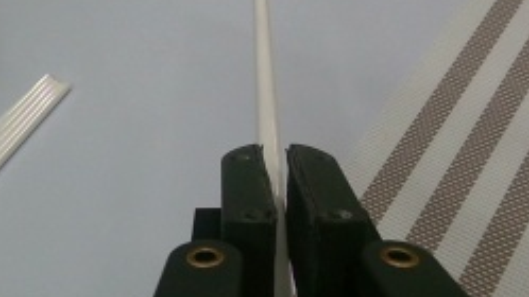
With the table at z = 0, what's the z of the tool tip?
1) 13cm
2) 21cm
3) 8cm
3
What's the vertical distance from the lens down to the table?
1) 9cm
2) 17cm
2
